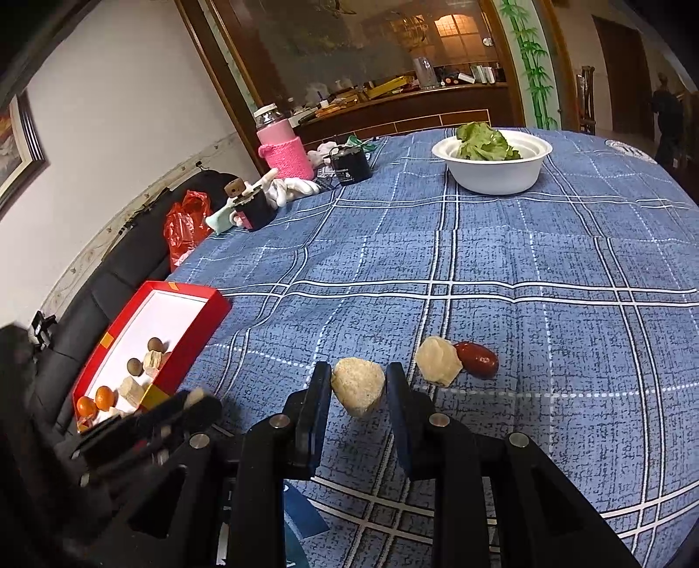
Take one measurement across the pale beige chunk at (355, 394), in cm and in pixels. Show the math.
Actual size ≈ 2.7 cm
Opposite edges: (353, 416), (361, 358)
Size in pixels = sqrt((361 - 353)^2 + (416 - 358)^2) = 59 px
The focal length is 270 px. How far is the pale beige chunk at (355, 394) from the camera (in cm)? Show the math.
Depth = focal length * actual size / size in pixels = 270 * 2.7 / 59 = 12.4 cm
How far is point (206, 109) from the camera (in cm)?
125.9
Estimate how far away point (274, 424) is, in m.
0.074
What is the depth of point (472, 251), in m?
0.212
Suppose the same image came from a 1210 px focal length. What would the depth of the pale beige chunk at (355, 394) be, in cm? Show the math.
Depth = focal length * actual size / size in pixels = 1210 * 2.7 / 59 = 55.4 cm
